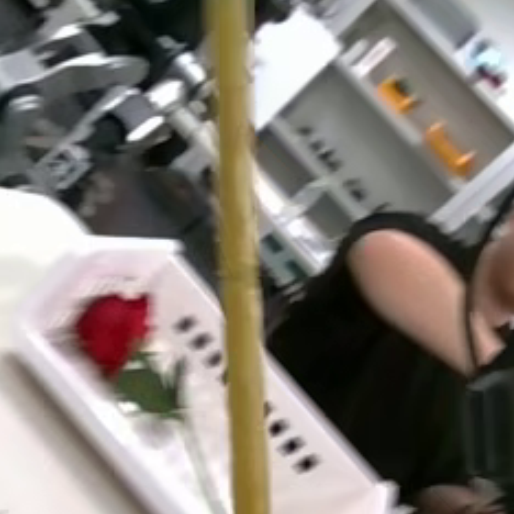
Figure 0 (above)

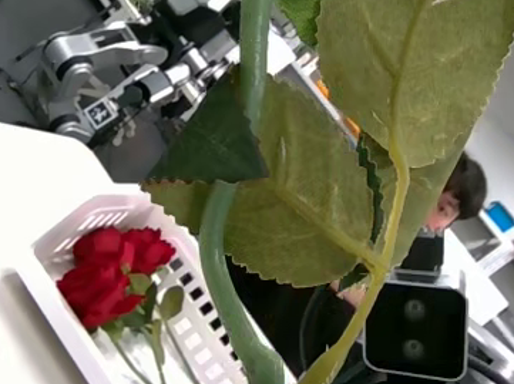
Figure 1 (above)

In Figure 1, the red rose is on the left.
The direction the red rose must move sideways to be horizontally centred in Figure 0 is right.
